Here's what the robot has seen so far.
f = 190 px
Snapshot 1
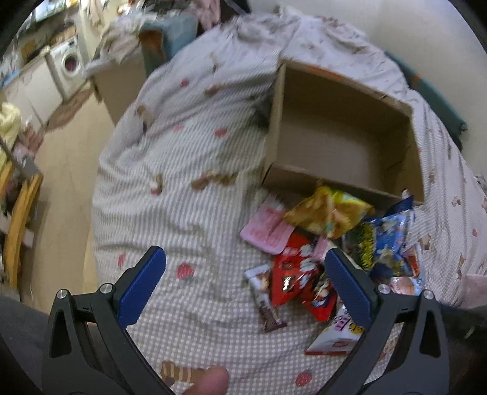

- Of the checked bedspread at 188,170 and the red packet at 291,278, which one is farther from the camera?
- the checked bedspread
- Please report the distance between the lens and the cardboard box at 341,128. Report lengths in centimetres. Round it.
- ~33 cm
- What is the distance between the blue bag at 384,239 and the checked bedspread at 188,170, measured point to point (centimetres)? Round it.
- ~30 cm
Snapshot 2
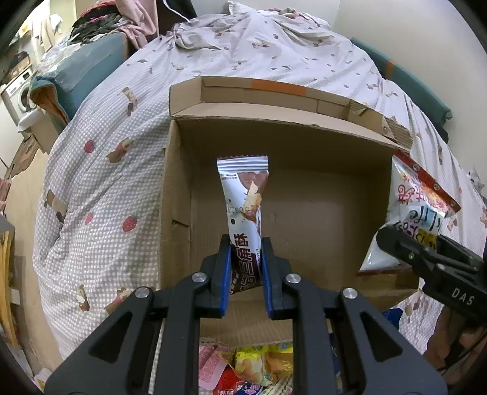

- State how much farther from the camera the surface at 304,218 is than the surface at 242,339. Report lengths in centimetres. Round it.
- ~12 cm
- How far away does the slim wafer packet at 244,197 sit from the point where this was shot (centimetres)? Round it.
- ~10 cm
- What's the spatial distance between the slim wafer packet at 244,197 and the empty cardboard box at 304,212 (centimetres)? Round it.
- ~16 cm
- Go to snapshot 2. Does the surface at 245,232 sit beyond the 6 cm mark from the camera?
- yes
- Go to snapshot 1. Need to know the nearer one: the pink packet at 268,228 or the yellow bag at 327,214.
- the yellow bag
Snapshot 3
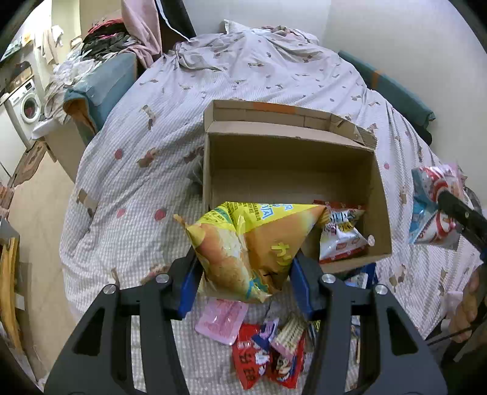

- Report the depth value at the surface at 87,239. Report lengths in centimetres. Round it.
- ~26 cm
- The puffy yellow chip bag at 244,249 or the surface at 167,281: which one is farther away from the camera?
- the puffy yellow chip bag at 244,249
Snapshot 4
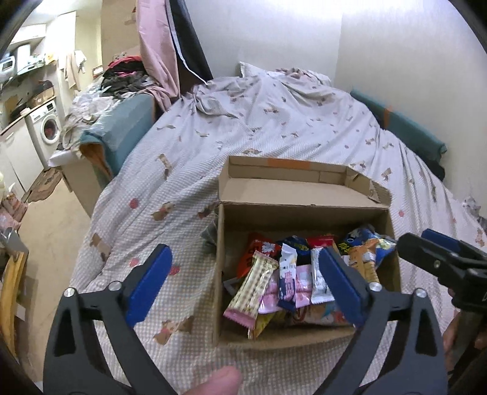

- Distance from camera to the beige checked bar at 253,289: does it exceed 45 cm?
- no
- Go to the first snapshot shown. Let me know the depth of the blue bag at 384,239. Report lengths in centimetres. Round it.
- ~18 cm
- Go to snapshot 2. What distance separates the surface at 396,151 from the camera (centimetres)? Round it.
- ~17 cm
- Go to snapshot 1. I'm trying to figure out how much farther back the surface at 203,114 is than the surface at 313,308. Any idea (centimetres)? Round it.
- ~18 cm
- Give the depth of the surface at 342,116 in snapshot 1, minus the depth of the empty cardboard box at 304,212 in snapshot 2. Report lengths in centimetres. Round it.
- 8 cm
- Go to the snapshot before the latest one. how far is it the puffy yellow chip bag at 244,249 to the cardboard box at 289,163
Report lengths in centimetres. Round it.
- ~25 cm
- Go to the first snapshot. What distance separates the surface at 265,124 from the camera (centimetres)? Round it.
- ~35 cm
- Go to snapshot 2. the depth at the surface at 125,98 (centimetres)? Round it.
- ~30 cm
